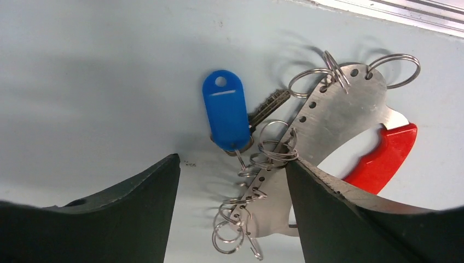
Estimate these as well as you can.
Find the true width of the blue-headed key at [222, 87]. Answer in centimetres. Around 2.1 centimetres, I'd say.
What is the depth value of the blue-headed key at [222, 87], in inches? Estimated at 4.8 inches.
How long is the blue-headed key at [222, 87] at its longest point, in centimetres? Probably 4.6 centimetres.
